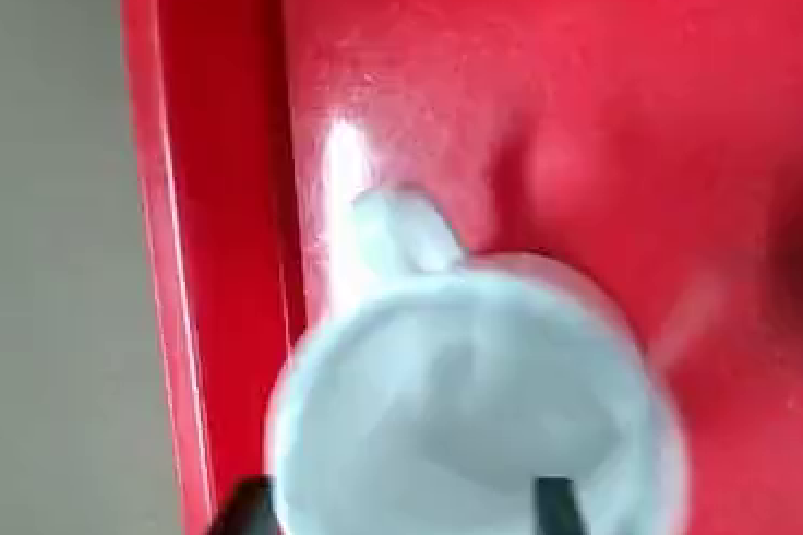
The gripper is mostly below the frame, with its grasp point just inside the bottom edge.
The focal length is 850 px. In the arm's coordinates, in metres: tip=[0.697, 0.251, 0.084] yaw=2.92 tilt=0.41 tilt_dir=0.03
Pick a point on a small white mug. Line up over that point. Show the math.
Small white mug: at (474, 455)
Where the gripper would land: (498, 406)
Error right in the picture ≈ -0.005 m
Error up in the picture ≈ -0.012 m
Picture right, in the arm's axes = (cos(yaw), sin(yaw)) = (cos(2.92), sin(2.92)) = (-0.976, 0.220)
Picture up, in the arm's axes = (-sin(yaw), cos(yaw)) = (-0.220, -0.976)
Move = error right × picture right + error up × picture up = -0.005 × (-0.976, 0.220) + (-0.012) × (-0.220, -0.976) = (0.008, 0.011) m
Target = tip + move = (0.697, 0.251) + (0.008, 0.011) = (0.705, 0.262) m
Distance to move = √(0.008² + 0.011²) = 0.014 m
Already lined up (within 0.02 m)? 0.014 < 0.02, so yes
